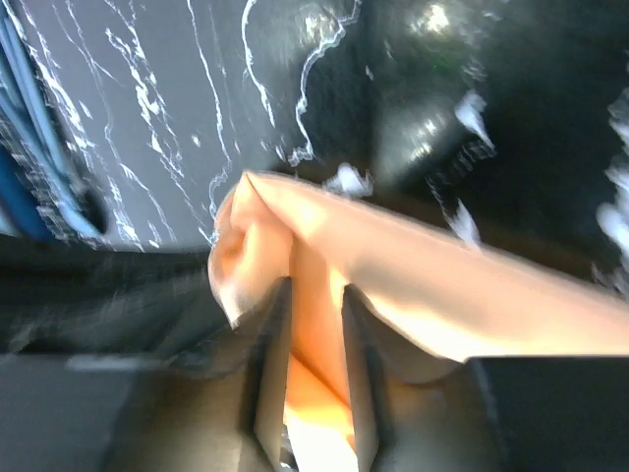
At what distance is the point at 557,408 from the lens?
0.03m

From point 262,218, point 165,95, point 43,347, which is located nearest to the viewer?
point 43,347

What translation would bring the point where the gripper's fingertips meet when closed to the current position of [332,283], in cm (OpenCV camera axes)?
(0.7, -0.2, 0.4)

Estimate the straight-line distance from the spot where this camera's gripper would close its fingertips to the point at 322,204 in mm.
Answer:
34

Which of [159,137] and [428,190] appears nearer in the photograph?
[428,190]

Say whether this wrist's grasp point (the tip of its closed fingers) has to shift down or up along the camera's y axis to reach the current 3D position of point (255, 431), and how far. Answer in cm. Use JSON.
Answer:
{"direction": "down", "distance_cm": 2.1}

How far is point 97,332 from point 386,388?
3.96 inches

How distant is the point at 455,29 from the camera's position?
0.09 metres

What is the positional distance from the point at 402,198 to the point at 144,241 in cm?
22.1

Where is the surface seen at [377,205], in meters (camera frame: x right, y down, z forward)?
(0.020, -0.012, 0.132)

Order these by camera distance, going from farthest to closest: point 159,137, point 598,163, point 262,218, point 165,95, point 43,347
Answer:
point 159,137 → point 165,95 → point 262,218 → point 43,347 → point 598,163

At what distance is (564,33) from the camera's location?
0.257ft

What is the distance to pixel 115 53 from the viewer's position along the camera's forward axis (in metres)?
0.18

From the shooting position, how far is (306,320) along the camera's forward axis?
16.9cm

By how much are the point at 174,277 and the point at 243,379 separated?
0.07 metres

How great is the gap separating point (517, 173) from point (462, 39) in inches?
1.41

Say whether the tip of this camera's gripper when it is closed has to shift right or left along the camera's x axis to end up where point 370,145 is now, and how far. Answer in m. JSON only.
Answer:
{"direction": "right", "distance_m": 0.018}

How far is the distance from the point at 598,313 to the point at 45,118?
12.77 inches

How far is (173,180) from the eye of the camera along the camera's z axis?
0.681 feet

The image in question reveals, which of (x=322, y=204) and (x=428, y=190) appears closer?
(x=428, y=190)

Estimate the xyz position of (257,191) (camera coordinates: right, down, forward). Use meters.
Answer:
(-0.024, -0.019, 0.150)

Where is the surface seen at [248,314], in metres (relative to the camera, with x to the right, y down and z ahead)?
(-0.020, 0.021, 0.108)

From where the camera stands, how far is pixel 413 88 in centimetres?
10.3

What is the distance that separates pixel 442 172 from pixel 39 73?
0.26m

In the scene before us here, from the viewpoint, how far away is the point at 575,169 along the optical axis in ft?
0.29

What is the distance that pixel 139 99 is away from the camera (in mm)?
186

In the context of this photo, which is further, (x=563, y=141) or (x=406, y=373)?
(x=563, y=141)
